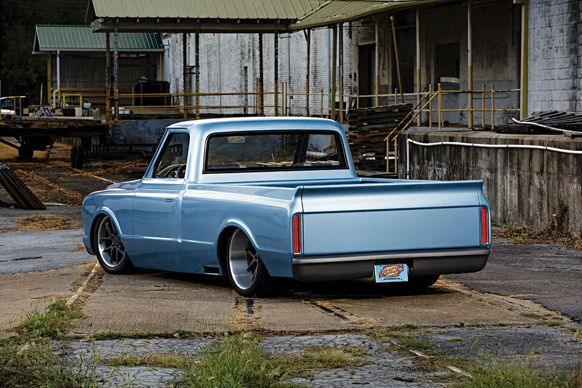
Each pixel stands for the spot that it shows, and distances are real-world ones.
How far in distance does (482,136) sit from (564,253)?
4.20 metres

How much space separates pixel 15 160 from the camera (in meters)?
36.3

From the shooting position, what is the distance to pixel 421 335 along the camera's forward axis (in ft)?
23.1

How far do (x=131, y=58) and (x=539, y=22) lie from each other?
44.1 meters

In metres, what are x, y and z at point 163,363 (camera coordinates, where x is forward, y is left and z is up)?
(6.16, 0.78, -1.04)

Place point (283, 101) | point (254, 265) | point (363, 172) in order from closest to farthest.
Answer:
point (254, 265) → point (363, 172) → point (283, 101)

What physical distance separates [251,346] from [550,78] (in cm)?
1415

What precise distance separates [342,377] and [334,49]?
2308 centimetres

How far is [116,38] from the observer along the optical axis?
31.8m

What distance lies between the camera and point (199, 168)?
9.55 meters

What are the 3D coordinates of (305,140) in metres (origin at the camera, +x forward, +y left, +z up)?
(10.18, -0.15, 0.54)

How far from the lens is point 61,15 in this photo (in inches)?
3036

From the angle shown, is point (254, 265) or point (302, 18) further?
point (302, 18)

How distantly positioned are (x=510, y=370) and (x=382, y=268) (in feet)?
9.15

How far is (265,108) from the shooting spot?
42.2 meters

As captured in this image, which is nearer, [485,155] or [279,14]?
[485,155]

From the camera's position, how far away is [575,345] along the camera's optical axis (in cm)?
677

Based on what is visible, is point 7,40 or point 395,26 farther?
point 7,40

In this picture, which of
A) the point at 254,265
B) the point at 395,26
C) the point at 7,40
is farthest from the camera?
the point at 7,40

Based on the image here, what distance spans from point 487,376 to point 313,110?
3215 cm

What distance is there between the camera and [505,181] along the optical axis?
51.4 feet

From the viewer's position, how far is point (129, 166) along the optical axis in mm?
31250

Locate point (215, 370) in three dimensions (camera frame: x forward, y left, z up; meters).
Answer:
(5.56, 0.42, -0.97)
